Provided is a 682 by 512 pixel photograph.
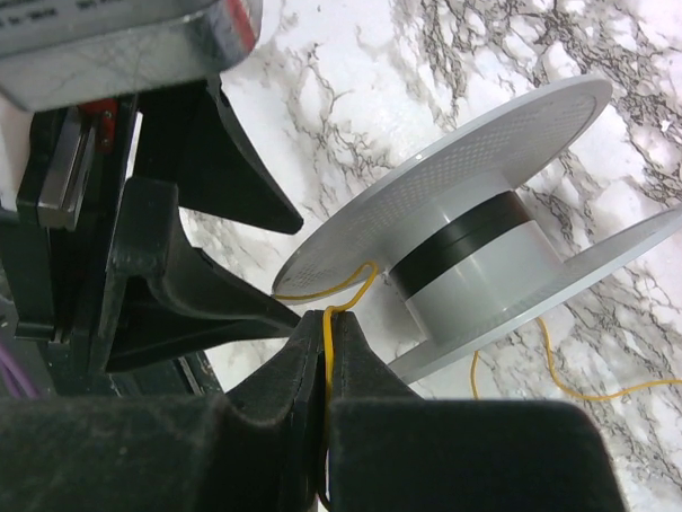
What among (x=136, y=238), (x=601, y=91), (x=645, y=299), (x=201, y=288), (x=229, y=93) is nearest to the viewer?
(x=136, y=238)

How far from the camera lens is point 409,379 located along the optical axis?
0.512 feet

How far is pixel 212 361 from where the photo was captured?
1.264 ft

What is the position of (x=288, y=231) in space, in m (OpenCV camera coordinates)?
(-0.027, -0.012, 0.225)

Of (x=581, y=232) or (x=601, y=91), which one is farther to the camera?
(x=581, y=232)

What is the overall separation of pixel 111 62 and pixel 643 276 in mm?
344

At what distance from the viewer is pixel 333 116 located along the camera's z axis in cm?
37.6

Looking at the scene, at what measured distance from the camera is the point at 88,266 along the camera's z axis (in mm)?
130

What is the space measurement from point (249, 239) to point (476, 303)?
0.777 feet

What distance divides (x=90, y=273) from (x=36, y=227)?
31 millimetres

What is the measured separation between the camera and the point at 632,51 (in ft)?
1.043

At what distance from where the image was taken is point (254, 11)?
2.68 inches

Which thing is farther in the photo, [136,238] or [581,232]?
[581,232]

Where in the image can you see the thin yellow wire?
(328, 327)

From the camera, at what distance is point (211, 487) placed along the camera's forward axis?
34mm

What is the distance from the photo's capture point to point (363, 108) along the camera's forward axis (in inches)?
14.53

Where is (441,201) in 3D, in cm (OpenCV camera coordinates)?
(4.6, -2.5, 20.2)

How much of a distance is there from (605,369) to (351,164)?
245 millimetres
